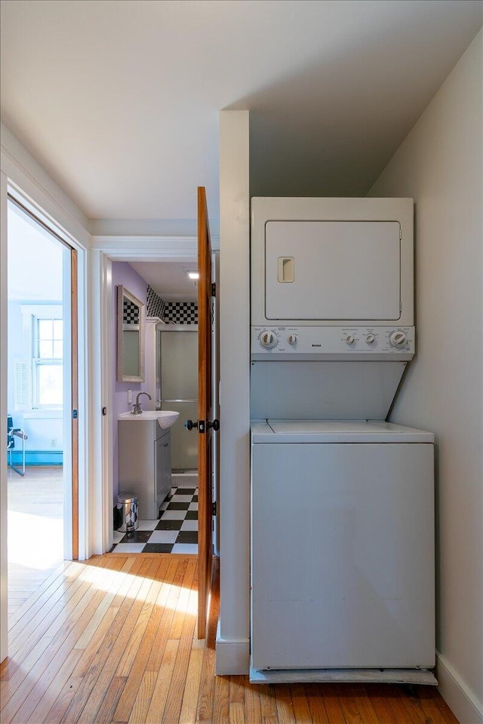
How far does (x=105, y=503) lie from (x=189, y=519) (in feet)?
2.77

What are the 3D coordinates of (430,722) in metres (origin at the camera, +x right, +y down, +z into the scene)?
(0.64, 1.22, 1.39)

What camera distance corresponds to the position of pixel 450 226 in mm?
1504

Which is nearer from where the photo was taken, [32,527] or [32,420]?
[32,527]

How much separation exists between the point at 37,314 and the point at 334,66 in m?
5.12

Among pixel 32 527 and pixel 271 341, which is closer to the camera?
pixel 271 341

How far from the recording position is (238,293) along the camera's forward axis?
1.68 m

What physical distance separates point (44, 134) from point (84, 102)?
0.33 m

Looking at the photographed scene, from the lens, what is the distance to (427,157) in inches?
66.6

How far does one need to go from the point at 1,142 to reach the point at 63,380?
1.46 metres

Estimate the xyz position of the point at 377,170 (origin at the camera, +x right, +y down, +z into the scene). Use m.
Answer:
(0.74, -1.03, 2.23)

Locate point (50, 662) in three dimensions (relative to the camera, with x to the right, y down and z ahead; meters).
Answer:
(-0.79, 1.23, 1.69)

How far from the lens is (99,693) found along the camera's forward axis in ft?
4.98

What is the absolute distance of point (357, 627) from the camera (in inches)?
60.0

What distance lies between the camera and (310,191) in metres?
2.53

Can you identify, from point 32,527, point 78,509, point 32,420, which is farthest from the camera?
point 32,420

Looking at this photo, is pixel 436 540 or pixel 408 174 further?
pixel 408 174

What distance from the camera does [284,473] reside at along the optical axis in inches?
61.0

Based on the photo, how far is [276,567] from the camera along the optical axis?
1.54 m

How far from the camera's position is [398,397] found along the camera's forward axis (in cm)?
192

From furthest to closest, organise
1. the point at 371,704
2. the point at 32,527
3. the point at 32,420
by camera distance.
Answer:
the point at 32,420 > the point at 32,527 > the point at 371,704

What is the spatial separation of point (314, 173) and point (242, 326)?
1146 mm

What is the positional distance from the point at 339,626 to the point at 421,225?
161 centimetres
